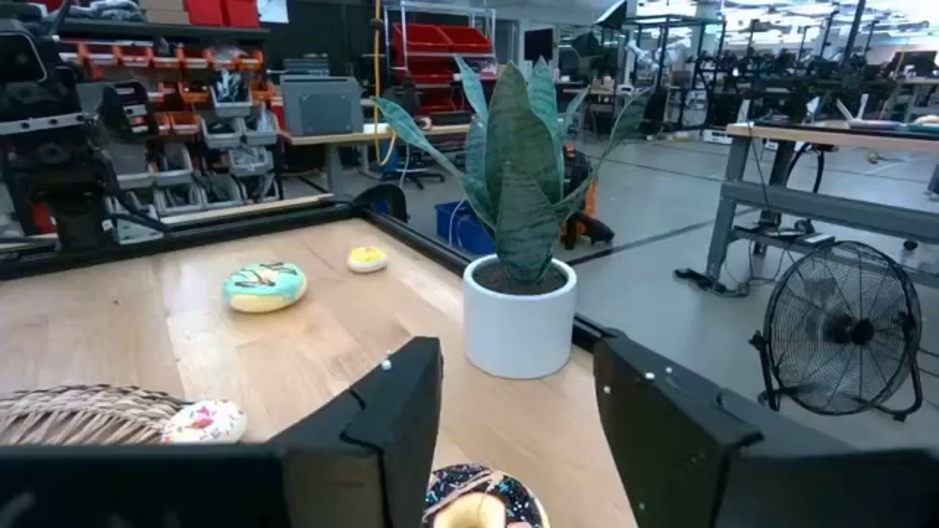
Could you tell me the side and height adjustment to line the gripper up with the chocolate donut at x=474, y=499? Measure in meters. 0.010 metres left; 0.140 metres down
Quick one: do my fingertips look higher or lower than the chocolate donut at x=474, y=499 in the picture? higher
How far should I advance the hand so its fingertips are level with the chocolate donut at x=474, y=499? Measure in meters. approx. 0.091 metres
